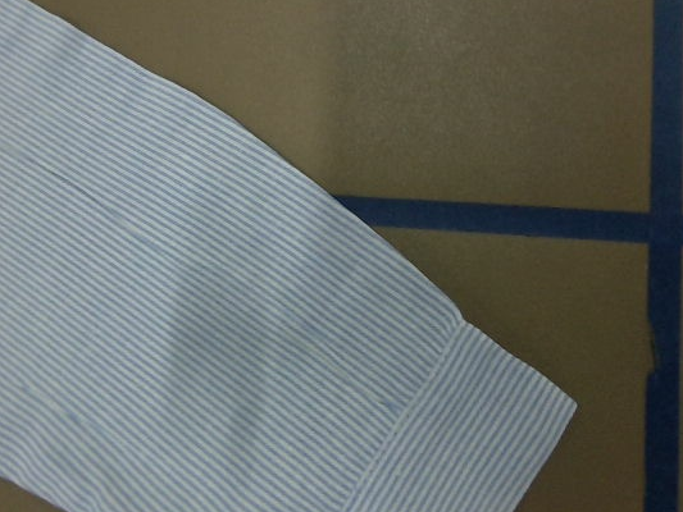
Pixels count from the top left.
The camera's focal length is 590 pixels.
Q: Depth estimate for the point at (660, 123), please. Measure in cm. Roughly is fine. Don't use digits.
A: Nineteen centimetres.
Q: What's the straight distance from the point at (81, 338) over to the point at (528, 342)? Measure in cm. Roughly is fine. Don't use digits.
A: Fifteen centimetres.
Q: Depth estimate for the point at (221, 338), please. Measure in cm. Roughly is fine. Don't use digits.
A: Twenty centimetres.
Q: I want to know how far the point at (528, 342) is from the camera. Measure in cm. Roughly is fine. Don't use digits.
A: Nineteen centimetres.
